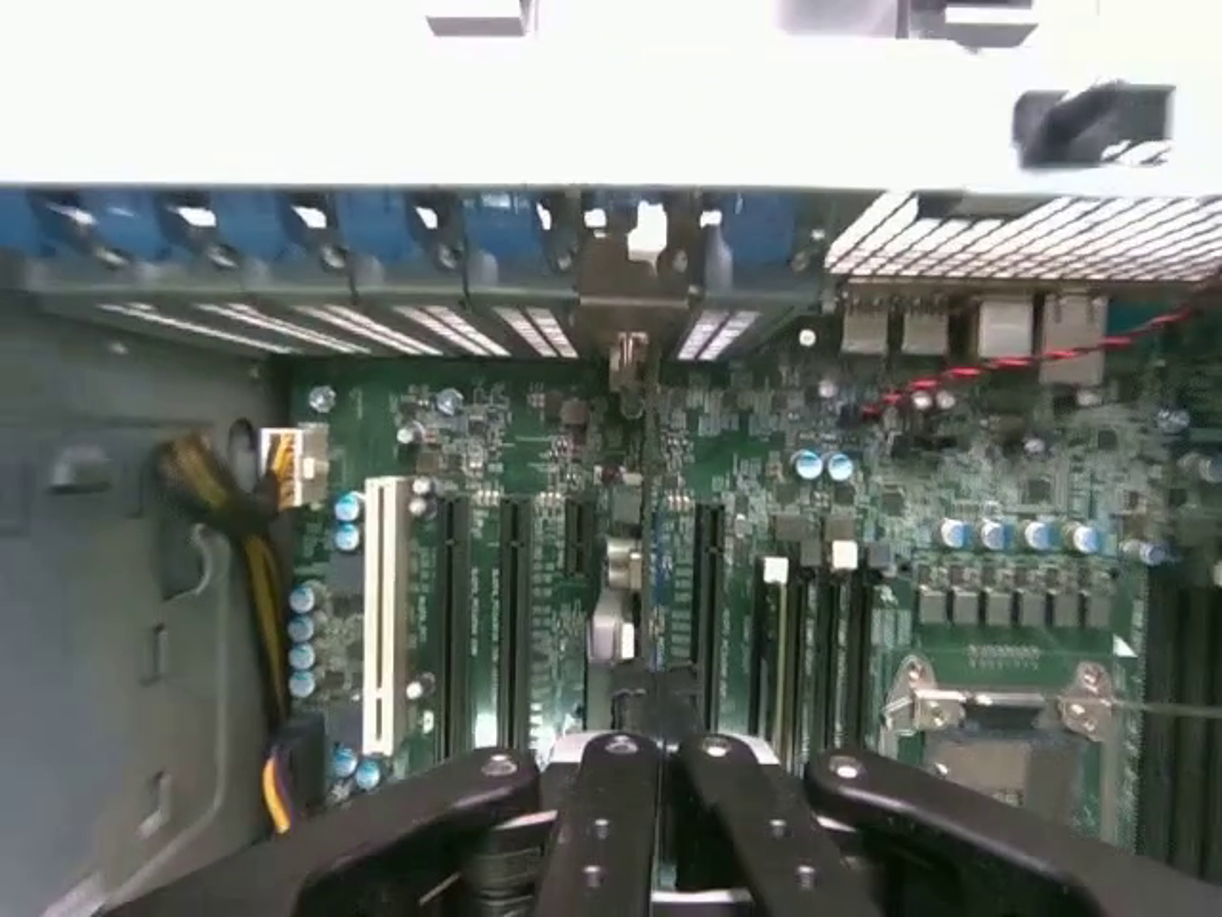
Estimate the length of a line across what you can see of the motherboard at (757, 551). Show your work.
Physical span ≈ 27.6 cm
Opposite edges: (299, 526), (1157, 574)
Apparent span = √((1157 − 299)² + (574 − 526)²) = 859 px
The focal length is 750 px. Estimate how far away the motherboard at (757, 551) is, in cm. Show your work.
Distance from the camera = focal length × physical span / apparent span = 750 × 27.6 / 859 = 24.1 cm
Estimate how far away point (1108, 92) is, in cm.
8.8
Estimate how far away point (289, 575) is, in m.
0.242
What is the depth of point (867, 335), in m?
0.222
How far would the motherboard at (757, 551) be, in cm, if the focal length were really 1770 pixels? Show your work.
Distance from the camera = focal length × physical span / apparent span = 1770 × 27.6 / 859 = 56.9 cm
